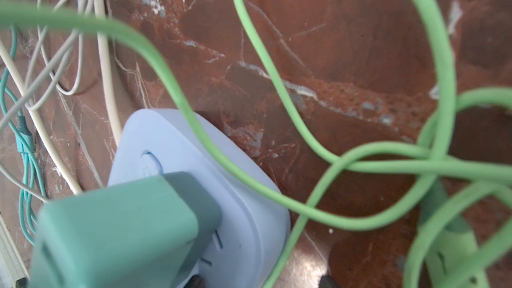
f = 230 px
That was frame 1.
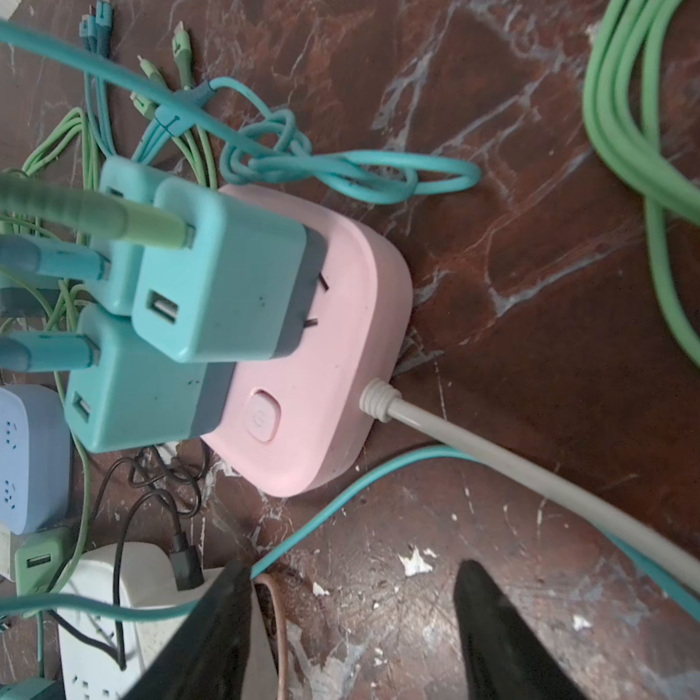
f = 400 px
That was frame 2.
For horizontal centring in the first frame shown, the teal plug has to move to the right.
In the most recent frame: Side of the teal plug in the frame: left.
